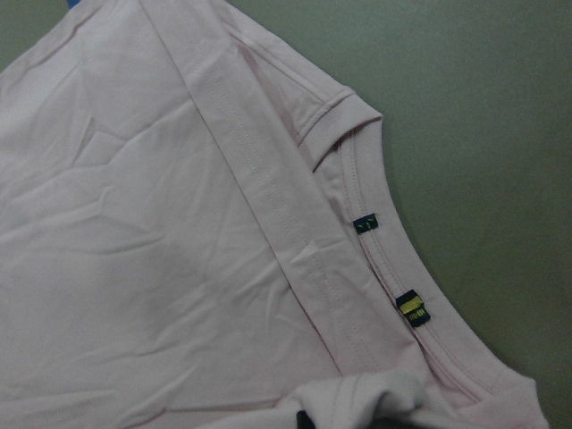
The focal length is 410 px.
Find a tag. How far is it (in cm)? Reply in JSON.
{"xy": [409, 303], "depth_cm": 22.1}
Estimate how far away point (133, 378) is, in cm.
25.7
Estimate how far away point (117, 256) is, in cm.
26.8
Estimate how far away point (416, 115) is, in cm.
22.8
